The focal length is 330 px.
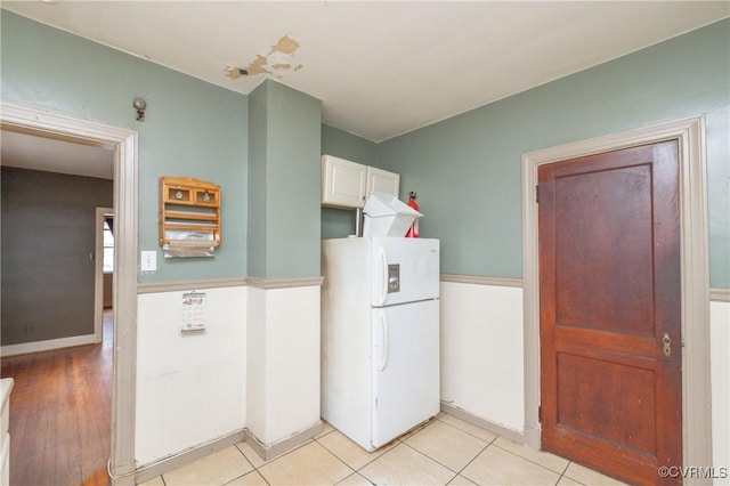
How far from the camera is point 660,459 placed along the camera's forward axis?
182 cm

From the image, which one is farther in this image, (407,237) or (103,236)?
(103,236)

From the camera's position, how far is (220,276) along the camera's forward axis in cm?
229

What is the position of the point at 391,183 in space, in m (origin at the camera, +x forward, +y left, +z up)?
(3.17, -0.26, 0.58)

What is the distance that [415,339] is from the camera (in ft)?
8.16

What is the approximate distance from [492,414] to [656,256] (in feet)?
5.13

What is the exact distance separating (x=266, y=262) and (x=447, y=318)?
1600mm

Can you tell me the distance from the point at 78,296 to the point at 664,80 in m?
6.84

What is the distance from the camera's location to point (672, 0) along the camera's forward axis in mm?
1544

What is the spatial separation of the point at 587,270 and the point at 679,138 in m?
0.86

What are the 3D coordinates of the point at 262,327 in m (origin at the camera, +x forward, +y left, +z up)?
(2.21, 0.69, -0.58)

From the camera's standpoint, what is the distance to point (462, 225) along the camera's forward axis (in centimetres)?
274

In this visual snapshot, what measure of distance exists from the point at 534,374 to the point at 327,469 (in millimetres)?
1537

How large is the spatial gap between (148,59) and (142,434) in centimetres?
229

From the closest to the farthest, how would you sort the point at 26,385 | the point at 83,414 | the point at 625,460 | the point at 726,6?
the point at 726,6, the point at 625,460, the point at 83,414, the point at 26,385

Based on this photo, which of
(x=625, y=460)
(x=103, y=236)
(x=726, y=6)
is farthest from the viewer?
(x=103, y=236)

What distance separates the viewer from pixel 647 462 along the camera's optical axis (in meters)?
1.87

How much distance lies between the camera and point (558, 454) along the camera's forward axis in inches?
86.0

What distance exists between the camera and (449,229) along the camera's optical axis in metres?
2.83

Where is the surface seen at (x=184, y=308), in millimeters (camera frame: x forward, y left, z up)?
(2123, 1176, -427)

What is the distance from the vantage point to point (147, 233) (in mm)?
2008

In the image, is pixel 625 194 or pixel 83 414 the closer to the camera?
pixel 625 194

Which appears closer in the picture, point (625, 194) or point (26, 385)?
point (625, 194)
